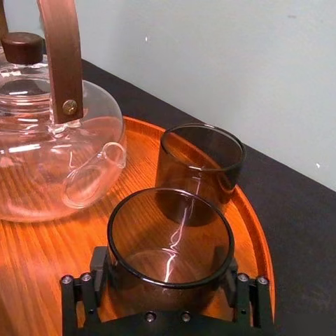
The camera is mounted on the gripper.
Need to know if pixel column 67, row 278 is further from the camera than the tray seen at column 258, row 241. Yes or no? No
How far would I have to move to get from the tray seen at column 258, row 241 to pixel column 173, row 43 in a straight line? No need to be exact. Say it as you would aloud. Twelve inches
Estimate the distance that separates pixel column 94, row 14 and pixel column 67, row 278. No need to be exact. Say it as you would aloud. Twenty inches
distance from camera to pixel column 94, row 14? No need to be exact. Say it as you would aloud. Twenty inches
What is the distance between the camera and pixel column 61, row 274? No need to be exact. Say it as you would aloud. Seven inches
